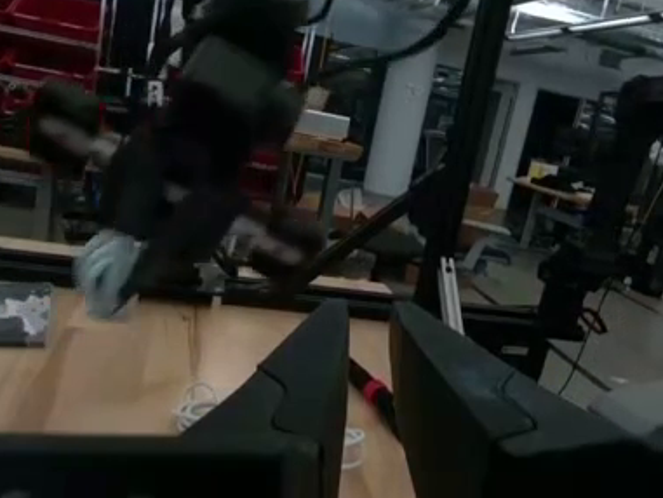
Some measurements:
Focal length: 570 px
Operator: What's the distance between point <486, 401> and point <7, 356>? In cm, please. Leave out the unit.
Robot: 58
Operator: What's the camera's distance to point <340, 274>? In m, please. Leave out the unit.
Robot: 1.05
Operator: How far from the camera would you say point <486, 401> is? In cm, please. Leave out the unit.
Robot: 7
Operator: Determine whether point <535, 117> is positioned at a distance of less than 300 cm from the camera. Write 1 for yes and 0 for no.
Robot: 0
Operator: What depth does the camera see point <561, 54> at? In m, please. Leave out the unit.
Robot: 5.15
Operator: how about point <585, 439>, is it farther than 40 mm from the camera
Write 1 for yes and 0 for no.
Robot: 1
